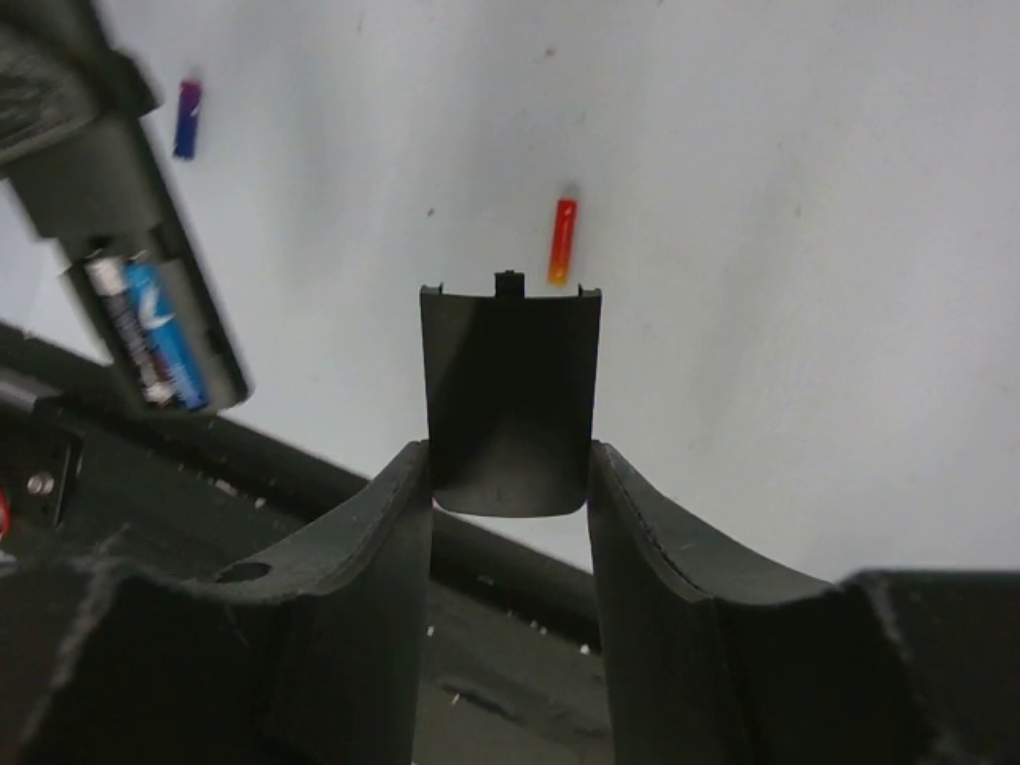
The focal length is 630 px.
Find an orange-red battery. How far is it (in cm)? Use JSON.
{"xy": [568, 206], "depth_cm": 30.9}
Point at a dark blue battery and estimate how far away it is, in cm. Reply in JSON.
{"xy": [188, 102], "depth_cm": 35.0}
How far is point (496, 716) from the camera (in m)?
0.36
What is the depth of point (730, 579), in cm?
7.1
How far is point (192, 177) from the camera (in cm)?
36.2
